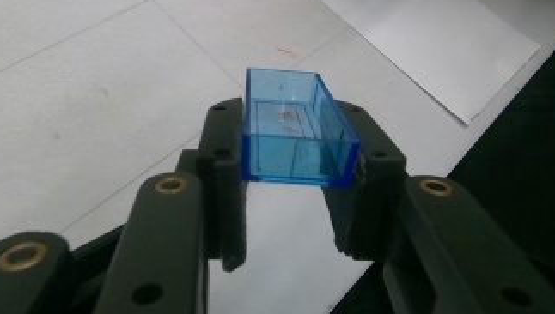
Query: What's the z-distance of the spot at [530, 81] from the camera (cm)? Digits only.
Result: 27.7
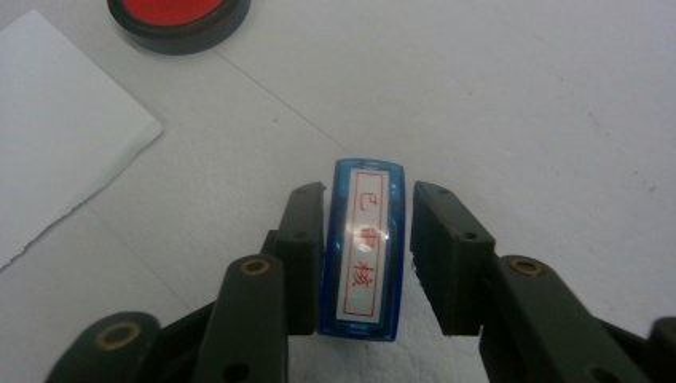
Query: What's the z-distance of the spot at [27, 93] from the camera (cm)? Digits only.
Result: 16.6
